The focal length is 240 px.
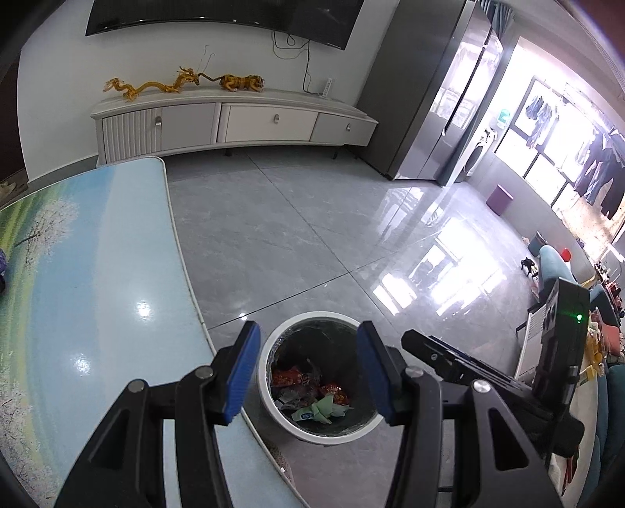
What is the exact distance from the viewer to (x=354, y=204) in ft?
4.318

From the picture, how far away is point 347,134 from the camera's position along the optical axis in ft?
4.977

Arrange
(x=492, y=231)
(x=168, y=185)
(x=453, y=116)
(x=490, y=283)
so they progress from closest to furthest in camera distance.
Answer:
1. (x=168, y=185)
2. (x=490, y=283)
3. (x=453, y=116)
4. (x=492, y=231)

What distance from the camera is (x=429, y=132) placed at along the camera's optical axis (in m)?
1.461

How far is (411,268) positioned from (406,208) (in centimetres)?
61.5

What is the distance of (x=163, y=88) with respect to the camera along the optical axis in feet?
2.541

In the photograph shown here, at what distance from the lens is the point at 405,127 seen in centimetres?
144.0

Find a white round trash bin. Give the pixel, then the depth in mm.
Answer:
(270,375), 377 mm

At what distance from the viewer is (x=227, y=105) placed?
0.938m

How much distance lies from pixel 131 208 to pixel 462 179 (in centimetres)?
368.0

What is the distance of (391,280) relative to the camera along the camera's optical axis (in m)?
0.990

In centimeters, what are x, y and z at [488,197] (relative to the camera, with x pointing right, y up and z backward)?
(280.9, 103.2, -287.2)

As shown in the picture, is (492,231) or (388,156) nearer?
(388,156)

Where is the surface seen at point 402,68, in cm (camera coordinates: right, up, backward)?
(69.1, 143.3, -123.0)

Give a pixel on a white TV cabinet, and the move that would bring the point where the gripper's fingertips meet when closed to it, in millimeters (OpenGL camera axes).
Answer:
(234, 121), offset (-380, 763, -906)

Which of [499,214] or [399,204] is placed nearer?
[399,204]

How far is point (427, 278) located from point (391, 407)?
1.163 meters

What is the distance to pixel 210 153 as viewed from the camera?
124.9cm

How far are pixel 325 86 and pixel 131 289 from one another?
1.798 m
